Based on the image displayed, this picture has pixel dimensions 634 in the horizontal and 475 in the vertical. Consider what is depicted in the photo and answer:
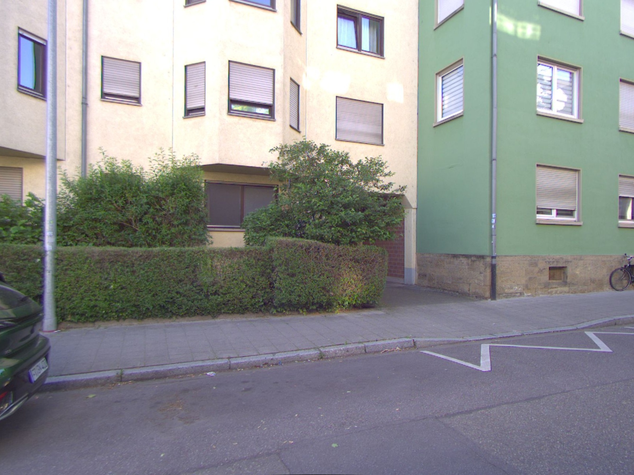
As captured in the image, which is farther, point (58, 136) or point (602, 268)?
point (602, 268)

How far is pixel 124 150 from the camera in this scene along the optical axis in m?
9.61

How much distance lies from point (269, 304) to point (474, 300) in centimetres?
516

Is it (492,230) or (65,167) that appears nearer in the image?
(65,167)

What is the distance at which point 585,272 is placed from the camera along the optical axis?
1194cm

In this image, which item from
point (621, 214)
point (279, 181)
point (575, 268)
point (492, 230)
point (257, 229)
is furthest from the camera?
point (621, 214)

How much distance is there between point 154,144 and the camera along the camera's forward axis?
9.84 m

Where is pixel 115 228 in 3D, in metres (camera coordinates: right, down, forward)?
(-4.13, -0.17, 7.99)

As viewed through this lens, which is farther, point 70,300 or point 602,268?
point 602,268

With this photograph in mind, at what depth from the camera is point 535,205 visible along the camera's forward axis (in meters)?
11.4

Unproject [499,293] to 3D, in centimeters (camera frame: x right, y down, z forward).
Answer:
(489, 144, 1047)

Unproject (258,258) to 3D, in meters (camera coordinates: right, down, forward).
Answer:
(-1.18, 0.41, 7.84)

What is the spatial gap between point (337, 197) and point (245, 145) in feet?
10.0

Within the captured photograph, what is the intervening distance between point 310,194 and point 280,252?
156cm

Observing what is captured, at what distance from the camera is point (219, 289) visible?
7387mm

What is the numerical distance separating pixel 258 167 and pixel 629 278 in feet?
40.6

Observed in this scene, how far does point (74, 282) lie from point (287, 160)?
5.54 meters

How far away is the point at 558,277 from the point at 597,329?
4706 millimetres

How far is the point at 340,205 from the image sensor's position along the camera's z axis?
8866mm

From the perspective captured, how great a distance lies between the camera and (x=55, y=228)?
24.0 feet

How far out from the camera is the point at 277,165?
10.1 meters

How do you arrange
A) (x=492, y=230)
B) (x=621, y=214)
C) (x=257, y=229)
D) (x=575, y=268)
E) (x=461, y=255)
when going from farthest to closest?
(x=621, y=214)
(x=575, y=268)
(x=461, y=255)
(x=492, y=230)
(x=257, y=229)

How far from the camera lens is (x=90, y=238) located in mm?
7448
